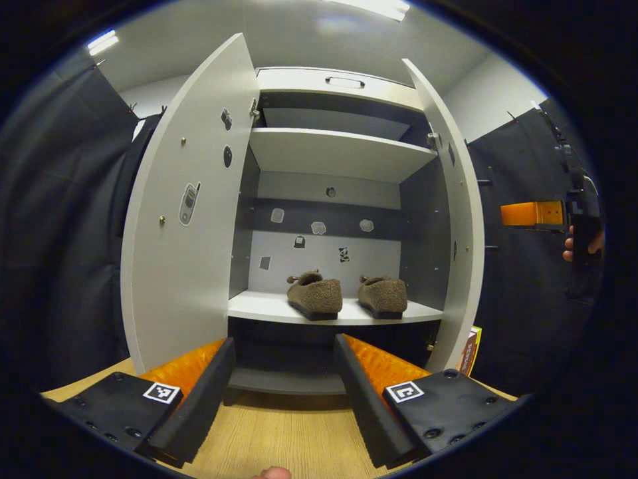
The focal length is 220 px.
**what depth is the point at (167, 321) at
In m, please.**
0.163

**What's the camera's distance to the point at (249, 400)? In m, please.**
0.387

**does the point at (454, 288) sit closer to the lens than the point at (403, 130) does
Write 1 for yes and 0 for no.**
1

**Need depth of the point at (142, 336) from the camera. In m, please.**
0.117

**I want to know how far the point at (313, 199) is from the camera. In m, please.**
0.726

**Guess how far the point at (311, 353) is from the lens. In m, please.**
0.544

